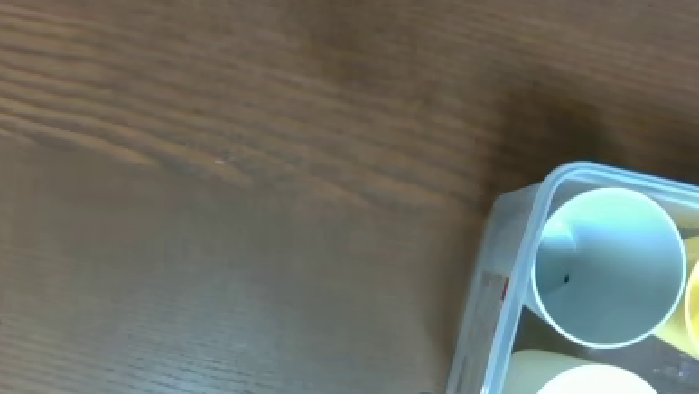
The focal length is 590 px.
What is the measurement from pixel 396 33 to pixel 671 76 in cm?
18.1

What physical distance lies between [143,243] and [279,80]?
0.429ft

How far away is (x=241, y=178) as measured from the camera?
0.36 m

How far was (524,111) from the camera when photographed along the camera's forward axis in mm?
384

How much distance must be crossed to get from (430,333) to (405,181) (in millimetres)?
97

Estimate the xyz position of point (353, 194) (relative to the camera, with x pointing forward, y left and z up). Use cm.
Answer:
(36.9, -0.1, 0.1)

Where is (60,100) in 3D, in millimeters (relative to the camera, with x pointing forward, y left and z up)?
(349, 178, 59)

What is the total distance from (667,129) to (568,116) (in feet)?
0.22

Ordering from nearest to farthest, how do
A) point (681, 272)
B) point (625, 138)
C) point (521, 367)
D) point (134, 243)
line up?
1. point (681, 272)
2. point (521, 367)
3. point (134, 243)
4. point (625, 138)

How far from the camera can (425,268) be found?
37.2cm

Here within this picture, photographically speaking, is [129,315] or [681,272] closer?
[681,272]

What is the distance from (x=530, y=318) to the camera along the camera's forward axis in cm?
36.8

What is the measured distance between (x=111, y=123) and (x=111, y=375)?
0.15m

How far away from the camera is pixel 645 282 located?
30.9 centimetres

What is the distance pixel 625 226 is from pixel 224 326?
0.23 meters

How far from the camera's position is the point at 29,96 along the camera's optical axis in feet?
1.14

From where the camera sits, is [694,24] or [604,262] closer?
[604,262]

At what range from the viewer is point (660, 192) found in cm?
29.1

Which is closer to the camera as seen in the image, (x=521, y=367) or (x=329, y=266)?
(x=521, y=367)

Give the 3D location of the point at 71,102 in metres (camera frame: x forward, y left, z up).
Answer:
(0.350, 0.172, 0.058)

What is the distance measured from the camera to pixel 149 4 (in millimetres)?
358

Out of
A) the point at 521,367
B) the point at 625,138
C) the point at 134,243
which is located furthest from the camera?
the point at 625,138

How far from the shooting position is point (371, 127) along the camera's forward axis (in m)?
0.37
